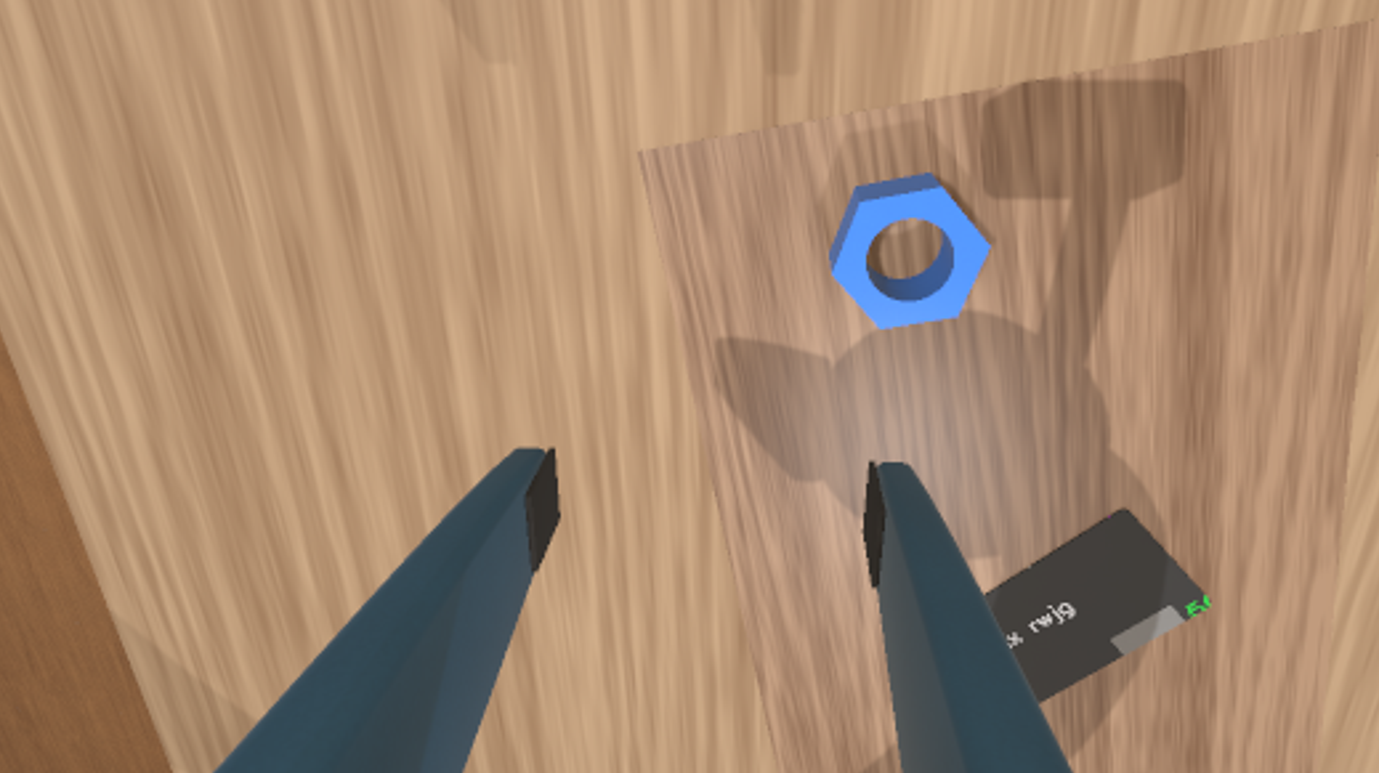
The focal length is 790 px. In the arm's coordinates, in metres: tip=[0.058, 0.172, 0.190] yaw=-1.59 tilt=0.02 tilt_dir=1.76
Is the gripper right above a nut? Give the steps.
Nut: at (923, 288)
Going straight down, the gripper lands at: (743, 305)
Offset right in the image ≈ 0.054 m
Offset up in the image ≈ 0.013 m
Image right, in the arm's axes = (cos(yaw), sin(yaw)) = (cos(-1.59), sin(-1.59)) = (-0.019, -1.000)
Image up, in the arm's axes = (-sin(yaw), cos(yaw)) = (1.000, -0.019)
Move = offset right · image right + offset up · image up = 0.054 · (-0.019, -1.000) + 0.013 · (1.000, -0.019) = (0.012, -0.054) m
Goal = tip + move = (0.058, 0.172) + (0.012, -0.054) = (0.070, 0.118) m
Distance to move = √(0.012² + (-0.054)²) = 0.055 m
Lined up (within 0.02 m)? 0.055 ≥ 0.02, so no
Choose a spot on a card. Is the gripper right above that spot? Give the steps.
Card: at (1093, 604)
Going straight down, the gripper lands at: (743, 305)
Offset right in the image ≈ 0.128 m
Offset up in the image ≈ -0.109 m
Image right, in the arm's axes = (cos(yaw), sin(yaw)) = (cos(-1.59), sin(-1.59)) = (-0.019, -1.000)
Image up, in the arm's axes = (-sin(yaw), cos(yaw)) = (1.000, -0.019)
Move = offset right · image right + offset up · image up = 0.128 · (-0.019, -1.000) + (-0.109) · (1.000, -0.019) = (-0.111, -0.126) m
Goal = tip + move = (0.058, 0.172) + (-0.111, -0.126) = (-0.053, 0.046) m
Distance to move = √((-0.111)² + (-0.126)²) = 0.168 m
Lined up (within 0.02 m)? 0.168 ≥ 0.02, so no
